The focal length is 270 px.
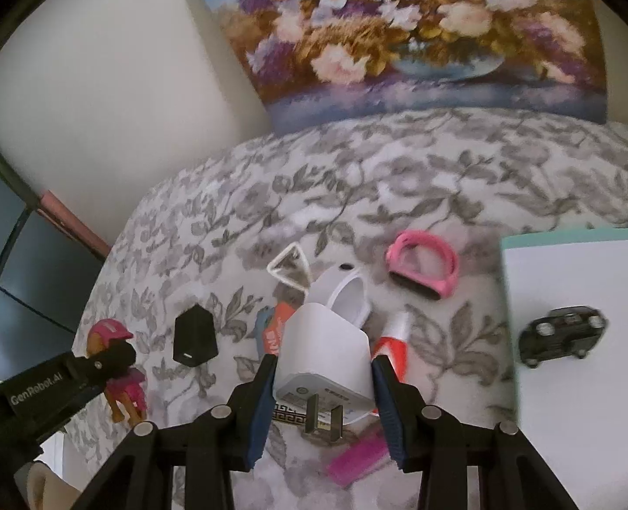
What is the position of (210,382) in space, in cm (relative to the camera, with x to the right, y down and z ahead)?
(-10.2, 12.0, 22.5)

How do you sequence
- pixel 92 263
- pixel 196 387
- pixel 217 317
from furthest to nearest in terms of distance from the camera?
1. pixel 92 263
2. pixel 217 317
3. pixel 196 387

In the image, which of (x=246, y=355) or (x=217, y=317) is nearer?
(x=246, y=355)

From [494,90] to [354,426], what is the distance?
0.448m

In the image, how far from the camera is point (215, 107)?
0.497 metres

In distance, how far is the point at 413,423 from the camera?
0.065 meters

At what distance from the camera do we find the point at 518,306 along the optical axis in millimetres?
151

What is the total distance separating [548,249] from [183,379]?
0.362 metres

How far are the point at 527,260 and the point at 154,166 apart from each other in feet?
2.807

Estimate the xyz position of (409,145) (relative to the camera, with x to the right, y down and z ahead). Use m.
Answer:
(0.115, -0.139, 0.299)

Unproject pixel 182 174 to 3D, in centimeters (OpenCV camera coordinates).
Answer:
(-32.1, -20.6, 59.0)

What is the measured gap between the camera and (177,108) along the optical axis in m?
0.506

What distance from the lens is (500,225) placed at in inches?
7.61

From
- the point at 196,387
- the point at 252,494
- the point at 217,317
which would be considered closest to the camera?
the point at 252,494

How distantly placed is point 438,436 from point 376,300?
0.152 meters

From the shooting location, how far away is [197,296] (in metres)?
0.298

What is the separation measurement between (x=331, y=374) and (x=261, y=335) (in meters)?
0.130

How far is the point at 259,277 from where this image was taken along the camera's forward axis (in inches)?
10.81

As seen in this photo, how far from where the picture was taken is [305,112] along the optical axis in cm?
41.1

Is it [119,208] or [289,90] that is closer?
[289,90]

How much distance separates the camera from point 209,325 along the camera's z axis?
254 mm

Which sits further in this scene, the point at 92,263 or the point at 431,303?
the point at 92,263

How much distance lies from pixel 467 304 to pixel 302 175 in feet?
0.846
